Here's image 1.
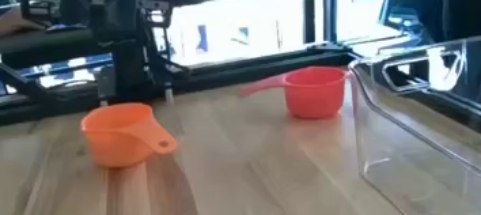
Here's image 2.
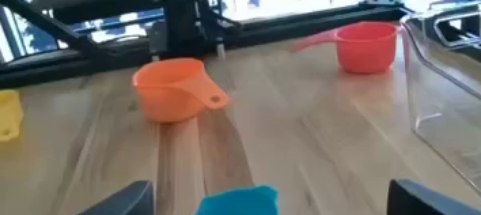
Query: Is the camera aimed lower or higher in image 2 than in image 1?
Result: lower
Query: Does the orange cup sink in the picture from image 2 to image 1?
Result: yes
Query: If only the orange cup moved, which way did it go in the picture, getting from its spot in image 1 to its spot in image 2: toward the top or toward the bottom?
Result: toward the top
